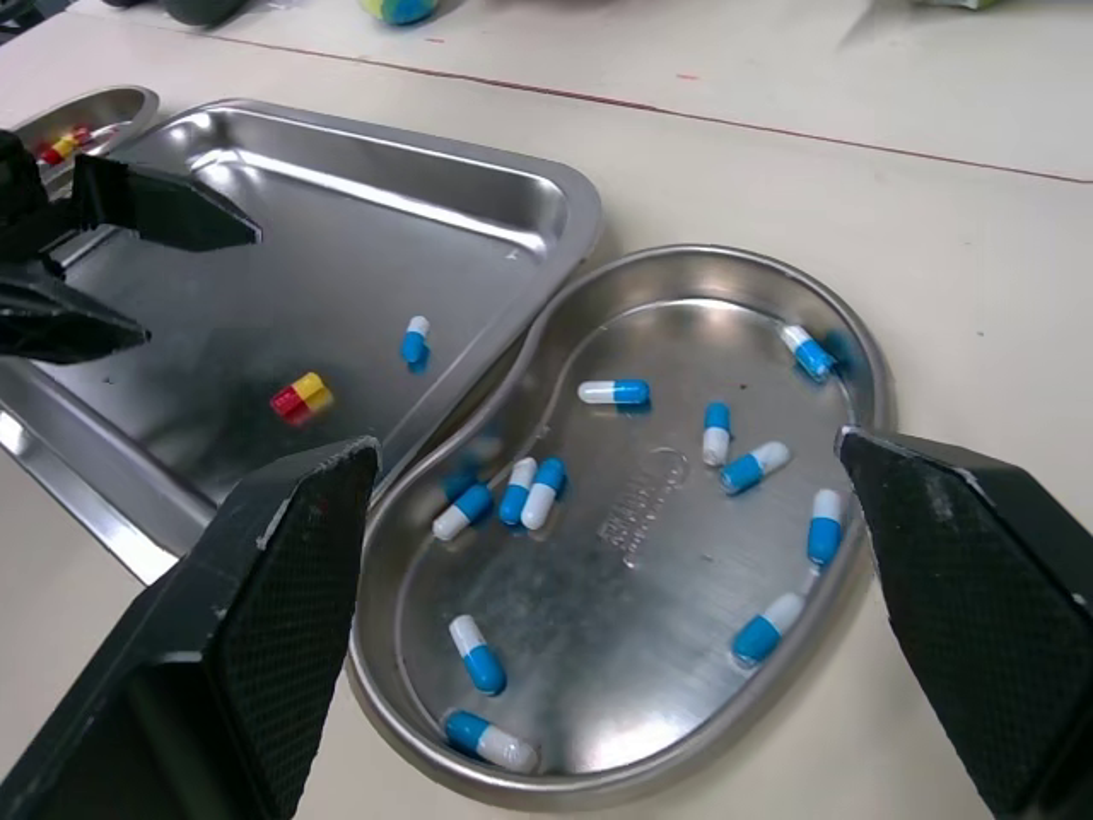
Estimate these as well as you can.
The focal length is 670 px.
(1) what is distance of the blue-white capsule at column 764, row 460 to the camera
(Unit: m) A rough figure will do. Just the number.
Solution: 0.19
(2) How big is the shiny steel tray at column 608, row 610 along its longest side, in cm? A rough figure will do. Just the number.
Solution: 17
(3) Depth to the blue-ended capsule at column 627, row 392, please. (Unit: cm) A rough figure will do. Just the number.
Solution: 21
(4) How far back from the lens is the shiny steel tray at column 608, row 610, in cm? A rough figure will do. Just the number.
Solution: 18
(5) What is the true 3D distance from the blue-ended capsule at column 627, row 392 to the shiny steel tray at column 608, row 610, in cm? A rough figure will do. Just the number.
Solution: 7
